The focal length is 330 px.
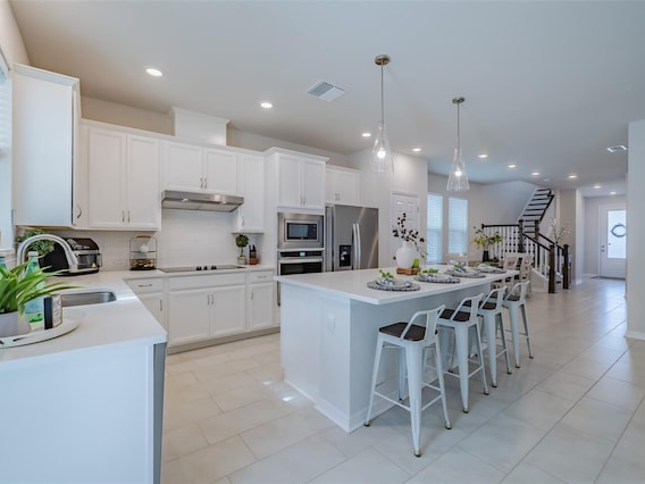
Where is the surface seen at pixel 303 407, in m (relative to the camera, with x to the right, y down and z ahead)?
(-0.14, 1.24, 2.47)

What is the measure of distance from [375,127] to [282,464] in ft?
12.8

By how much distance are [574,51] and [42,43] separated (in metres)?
4.19

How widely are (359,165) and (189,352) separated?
3873mm

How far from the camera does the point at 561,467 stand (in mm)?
1800

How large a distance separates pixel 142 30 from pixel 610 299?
8921mm

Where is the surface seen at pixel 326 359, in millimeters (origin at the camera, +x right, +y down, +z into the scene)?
(30, 854, 2384)

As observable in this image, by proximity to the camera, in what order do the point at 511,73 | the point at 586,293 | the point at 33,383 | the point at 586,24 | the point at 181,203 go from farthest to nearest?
the point at 586,293 → the point at 181,203 → the point at 511,73 → the point at 586,24 → the point at 33,383

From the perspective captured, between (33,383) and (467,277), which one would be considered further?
(467,277)

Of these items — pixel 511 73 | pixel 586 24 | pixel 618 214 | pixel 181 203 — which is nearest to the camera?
pixel 586 24

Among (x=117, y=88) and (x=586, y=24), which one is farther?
(x=117, y=88)

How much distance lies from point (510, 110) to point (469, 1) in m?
2.11

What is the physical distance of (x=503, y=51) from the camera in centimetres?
261

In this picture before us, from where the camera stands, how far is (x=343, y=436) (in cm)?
210

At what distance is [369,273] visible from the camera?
328 centimetres

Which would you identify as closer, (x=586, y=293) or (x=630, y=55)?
(x=630, y=55)

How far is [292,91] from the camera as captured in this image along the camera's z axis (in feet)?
11.2

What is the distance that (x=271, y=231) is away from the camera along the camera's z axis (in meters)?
4.30

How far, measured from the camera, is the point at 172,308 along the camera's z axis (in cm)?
353

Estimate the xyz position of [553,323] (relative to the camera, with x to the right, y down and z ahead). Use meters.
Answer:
(3.45, 1.21, 4.87)

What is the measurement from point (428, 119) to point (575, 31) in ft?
5.97

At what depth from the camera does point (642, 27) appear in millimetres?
2305

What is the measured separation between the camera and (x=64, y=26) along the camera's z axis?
2.41 m
